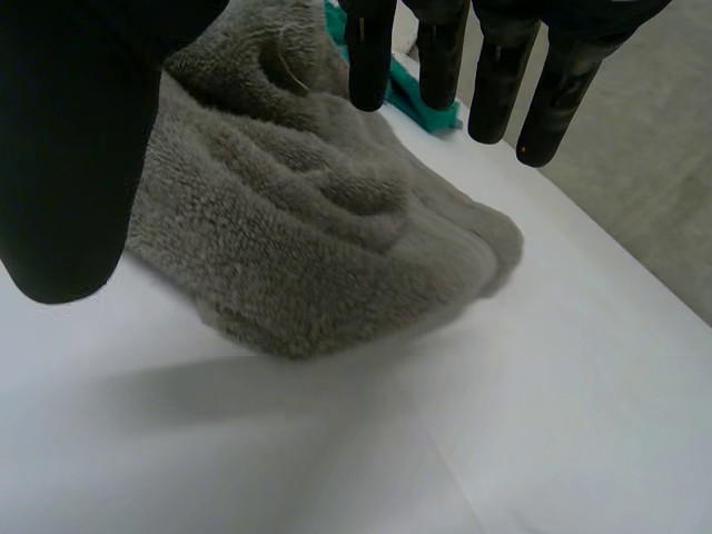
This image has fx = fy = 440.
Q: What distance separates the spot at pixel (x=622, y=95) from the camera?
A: 62.4 centimetres
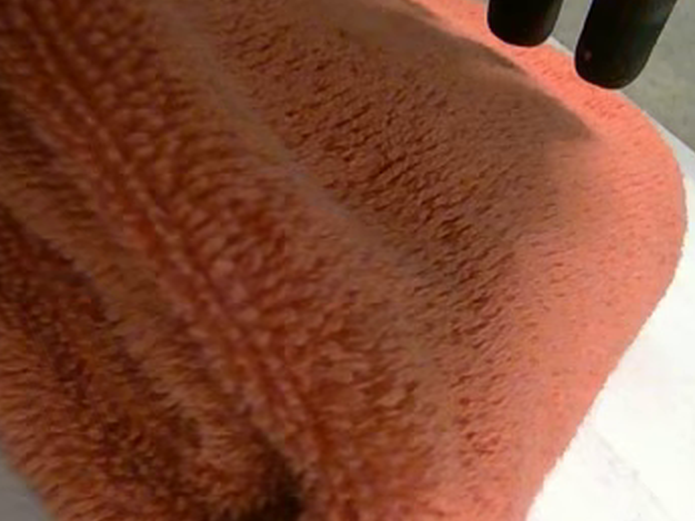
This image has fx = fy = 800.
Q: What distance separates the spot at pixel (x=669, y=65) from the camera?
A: 71.8 centimetres
